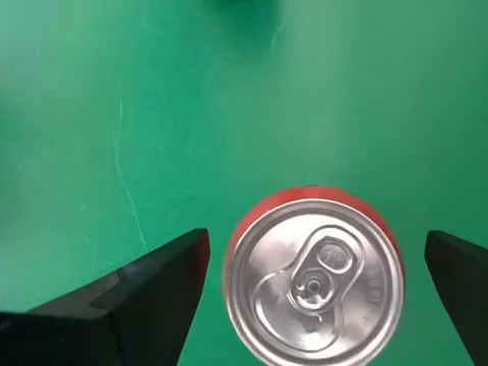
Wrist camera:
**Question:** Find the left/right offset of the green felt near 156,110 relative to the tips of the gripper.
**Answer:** Left 10.4 centimeters

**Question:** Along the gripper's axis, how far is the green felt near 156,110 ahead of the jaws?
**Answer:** About 14.0 centimeters

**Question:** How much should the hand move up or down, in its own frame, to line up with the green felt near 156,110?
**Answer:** Up 2.6 centimeters

